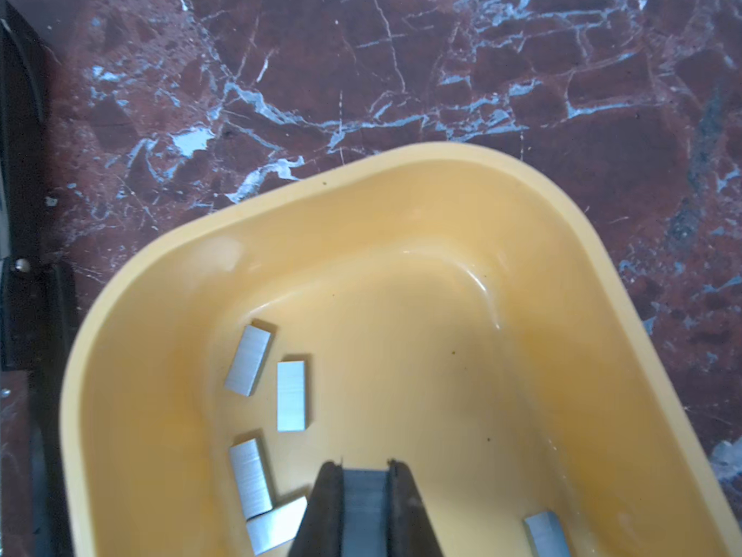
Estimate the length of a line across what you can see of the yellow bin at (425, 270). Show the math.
Actual size ≈ 16.8 cm
Opposite edges: (67, 367), (662, 367)
Size in pixels = 662 − 67 = 595 px
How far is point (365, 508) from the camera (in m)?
0.086
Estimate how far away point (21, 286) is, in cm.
15.7
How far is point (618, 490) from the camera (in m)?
0.131
